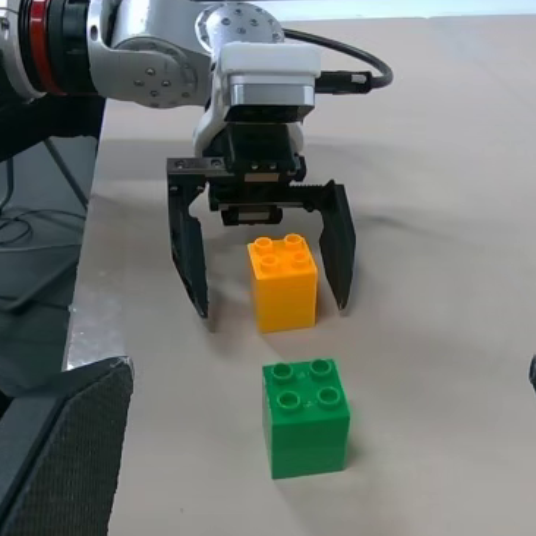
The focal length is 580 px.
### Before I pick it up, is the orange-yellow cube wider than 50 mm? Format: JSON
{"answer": false}

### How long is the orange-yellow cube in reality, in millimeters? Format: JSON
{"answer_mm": 44}

